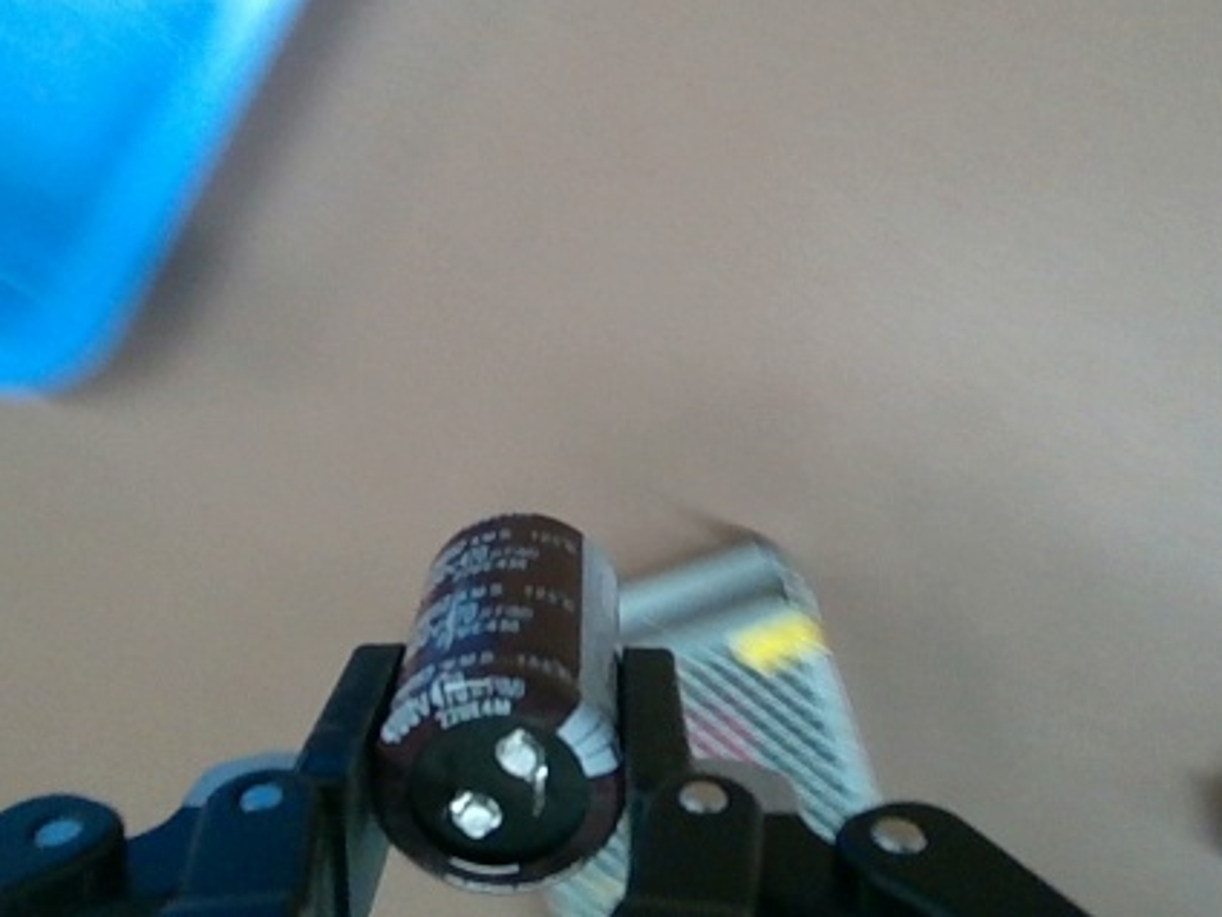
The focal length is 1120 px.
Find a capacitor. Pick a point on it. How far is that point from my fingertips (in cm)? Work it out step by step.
Where the fingertips would meet: pixel (509, 752), depth ≈ 16.4 cm
Capacitor: pixel (497, 765), depth ≈ 13.4 cm
Ahead = object depth − fingertip depth = 13.4 − 16.4 = -3.0 cm
Right of the fingertips ≈ 0.0 cm
Down from the fingertips ≈ -1.0 cm
Total distance = √(ahead² + right² + down²) = √((-3.0)² + 0.0² + (-1.0)²) = 3.2 cm
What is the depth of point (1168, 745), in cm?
36.9
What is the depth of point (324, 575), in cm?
35.1
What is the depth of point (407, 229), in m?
0.335
